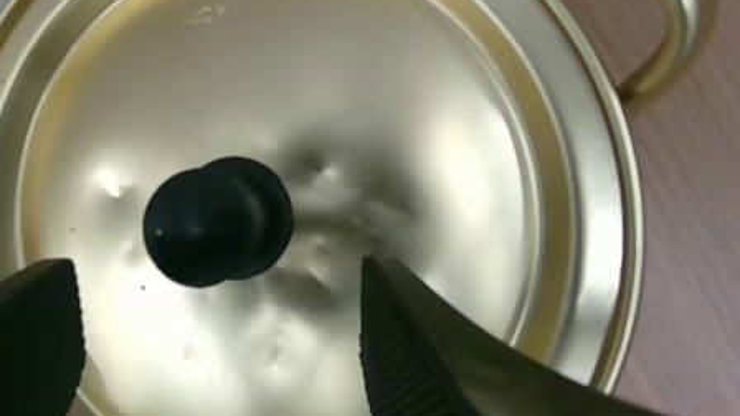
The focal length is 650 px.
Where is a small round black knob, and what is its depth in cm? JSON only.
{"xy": [218, 222], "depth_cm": 12.9}
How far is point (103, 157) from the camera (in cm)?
16.6
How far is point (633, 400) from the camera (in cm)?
19.6
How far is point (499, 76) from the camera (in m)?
0.141
